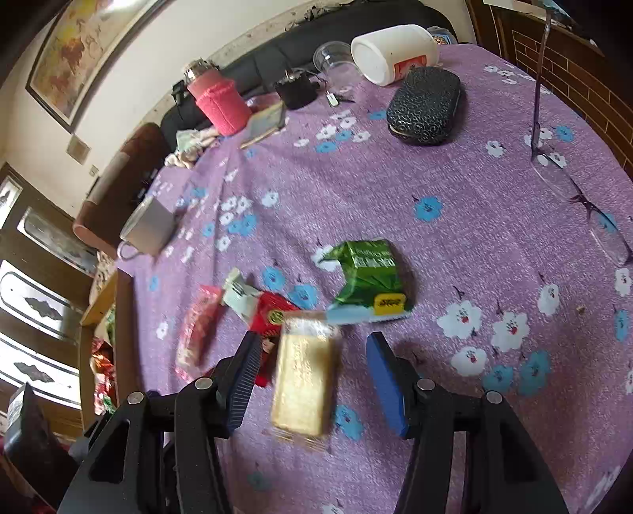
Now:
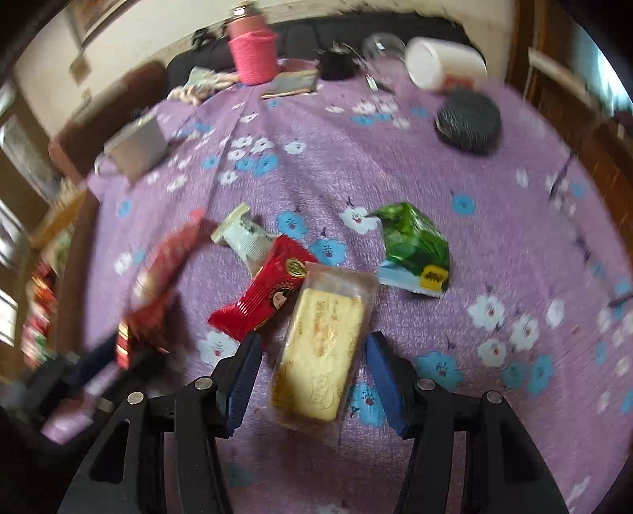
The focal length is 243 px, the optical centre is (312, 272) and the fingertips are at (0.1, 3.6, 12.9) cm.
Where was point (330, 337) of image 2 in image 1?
[306, 371]
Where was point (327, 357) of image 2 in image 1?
[307, 387]
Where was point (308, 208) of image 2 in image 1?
[285, 259]
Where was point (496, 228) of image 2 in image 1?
[467, 222]
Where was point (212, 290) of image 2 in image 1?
[227, 343]
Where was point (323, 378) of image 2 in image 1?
[306, 404]
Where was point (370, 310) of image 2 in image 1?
[335, 344]
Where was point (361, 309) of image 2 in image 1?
[327, 345]
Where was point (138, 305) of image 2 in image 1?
[181, 363]
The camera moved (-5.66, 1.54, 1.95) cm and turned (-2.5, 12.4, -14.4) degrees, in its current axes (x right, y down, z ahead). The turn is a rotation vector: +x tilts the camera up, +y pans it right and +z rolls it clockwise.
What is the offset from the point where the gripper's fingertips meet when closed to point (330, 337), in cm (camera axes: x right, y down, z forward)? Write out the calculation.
Same point in image 1: (306, 371)
Lens distortion: small
With the camera's turn undone = (306, 371) rotated by (2.5, -12.4, 14.4) degrees = (229, 351)
Disparity in x = 229 - 330 = -101 px
Pixels from centre = 229 - 312 = -83 px
Depth = (focal length * move right - pixels from centre * move ahead) / disparity = (243 * (-5.66) - (-83) * 1.95) / (-101) = (-1375.38 - (-161.85)) / (-101) = -1213.53 / (-101) = 12.0 cm
Right of the camera = (x - centre x) * depth / focal length = (330 - 312) * 12.0 / 243 = 0.9 cm
Down from the camera = (y - centre y) * depth / focal length = (337 - 272) * 12.0 / 243 = 3.2 cm
From the fingertips = (right, down, depth) - fingertips = (0.9, 3.2, 12.0) - (0.1, 3.6, 12.9) = (0.8, -0.4, -0.9) cm
Would the fingertips close on that exact spot? yes
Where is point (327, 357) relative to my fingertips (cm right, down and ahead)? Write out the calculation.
Same point in image 1: (307, 387)
Lens distortion: small
With the camera's turn undone = (307, 387) rotated by (2.5, -12.4, 14.4) degrees = (226, 367)
Disparity in x = 226 - 327 = -101 px
Pixels from centre = 226 - 312 = -86 px
Depth = (focal length * move right - pixels from centre * move ahead) / disparity = (243 * (-5.66) - (-86) * 1.95) / (-101) = (-1375.38 - (-167.7)) / (-101) = -1207.68 / (-101) = 12.0 cm
Right of the camera ~ 0.8 cm
Down from the camera ~ 4.4 cm
From the fingertips = (right, down, depth) - fingertips = (0.8, 4.4, 12.0) - (0.1, 3.6, 12.9) = (0.7, 0.8, -0.9) cm
Would the fingertips close on that exact spot? yes
